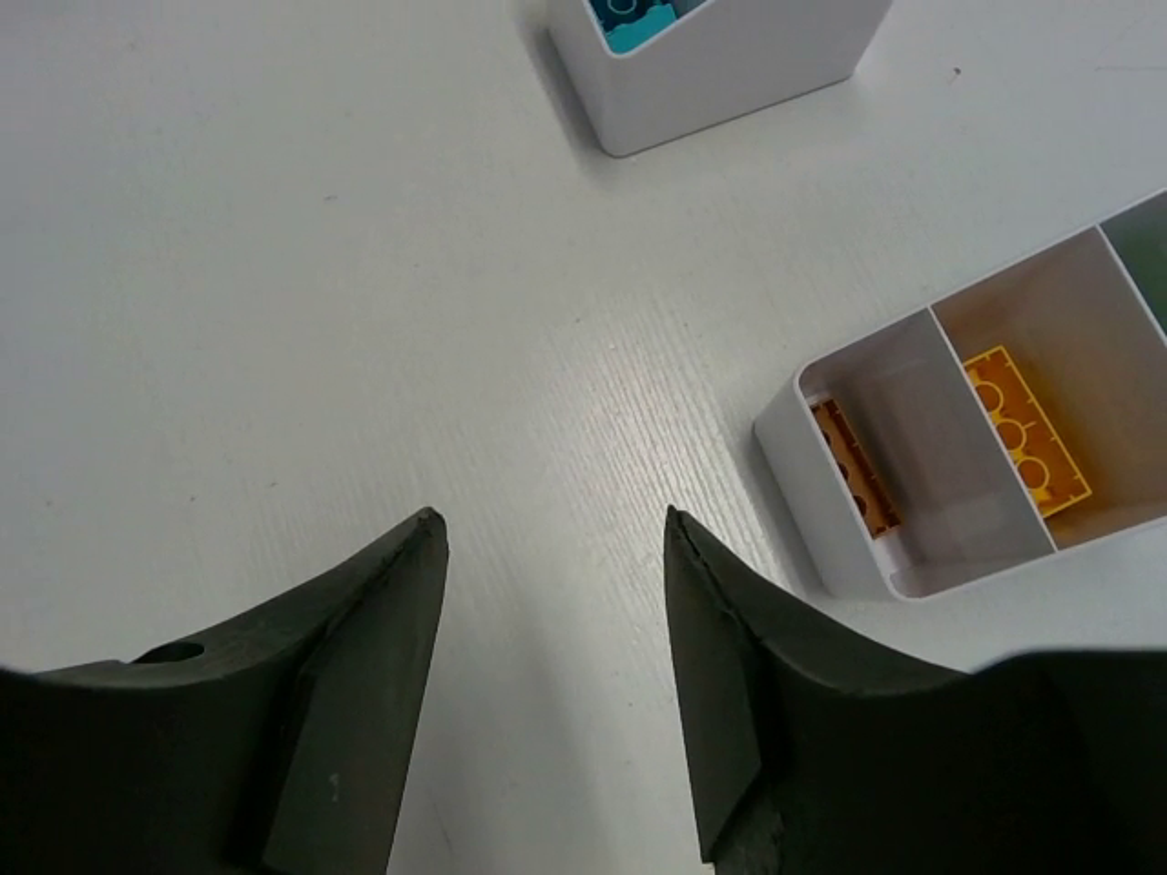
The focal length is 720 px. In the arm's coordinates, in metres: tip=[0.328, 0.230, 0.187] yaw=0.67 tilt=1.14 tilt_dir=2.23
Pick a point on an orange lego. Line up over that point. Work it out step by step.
Orange lego: at (1047, 469)
Going straight down, the gripper lands at: (559, 583)
Offset right in the picture ~ 0.181 m
Offset up in the picture ~ 0.039 m
Picture right, in the arm's axes = (cos(yaw), sin(yaw)) = (cos(0.67), sin(0.67)) = (0.784, 0.621)
Picture up, in the arm's axes = (-sin(yaw), cos(yaw)) = (-0.621, 0.784)
Move = offset right * picture right + offset up * picture up = 0.181 * (0.784, 0.621) + 0.039 * (-0.621, 0.784) = (0.118, 0.143) m
Target = tip + move = (0.328, 0.230) + (0.118, 0.143) = (0.446, 0.373) m
Distance to move = sqrt(0.118**2 + 0.143**2) = 0.185 m
Lined up to begin with (within 0.02 m)? 0.185 >= 0.02, so no
